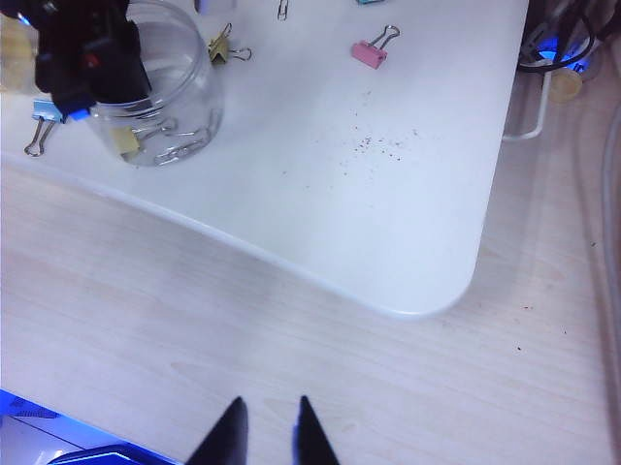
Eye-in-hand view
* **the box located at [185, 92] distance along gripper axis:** 26 centimeters
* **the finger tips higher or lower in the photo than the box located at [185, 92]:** lower
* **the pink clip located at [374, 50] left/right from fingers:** 5 centimeters to the right
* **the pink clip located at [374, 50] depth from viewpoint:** 37 centimeters
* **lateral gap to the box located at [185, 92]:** 9 centimeters to the left
